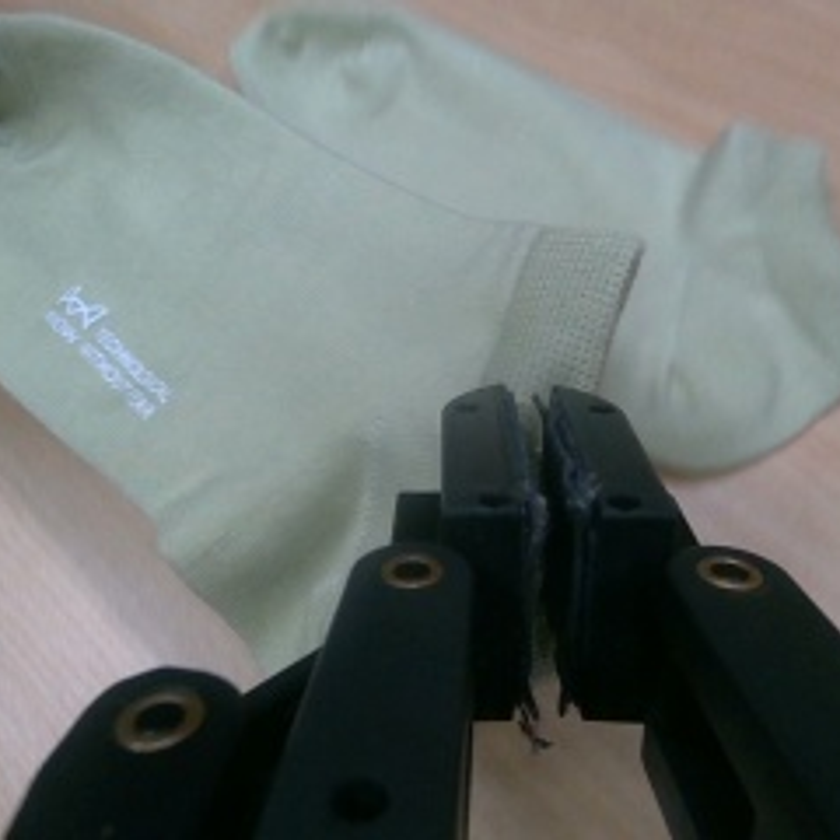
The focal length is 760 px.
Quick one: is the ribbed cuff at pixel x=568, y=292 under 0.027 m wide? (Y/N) Y
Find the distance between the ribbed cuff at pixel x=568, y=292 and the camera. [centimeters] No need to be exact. Approx. 11 cm
